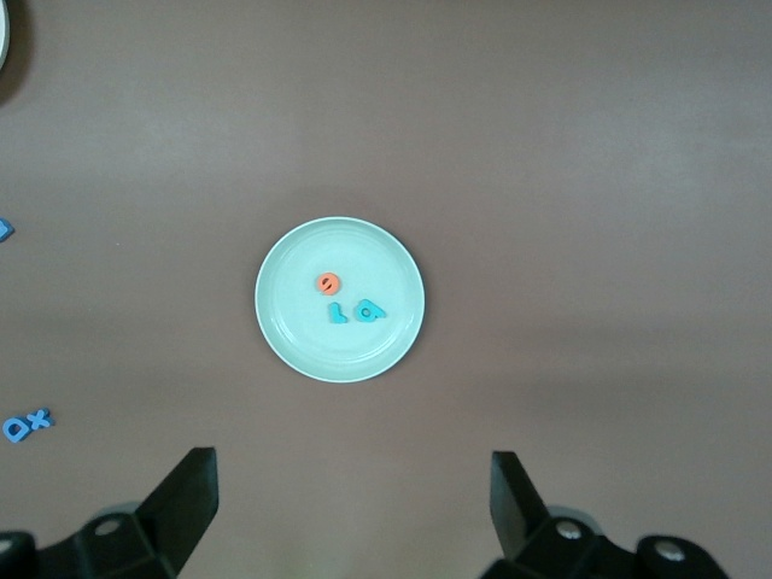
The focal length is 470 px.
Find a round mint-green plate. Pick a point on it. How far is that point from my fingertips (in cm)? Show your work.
Where the fingertips would meet: at (358, 461), depth ≈ 16.4 cm
Round mint-green plate: at (315, 331), depth ≈ 57.0 cm
Forward = object depth - fingertip depth = 57.0 - 16.4 = 40.6 cm
Right of the fingertips ≈ -7.9 cm
Down from the fingertips ≈ -1.1 cm
Distance = sqrt(forward^2 + right^2 + down^2) = sqrt(40.6^2 + (-7.9)^2 + (-1.1)^2) = 41.4 cm
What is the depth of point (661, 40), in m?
0.51
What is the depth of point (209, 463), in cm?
14.4
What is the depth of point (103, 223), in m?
0.56
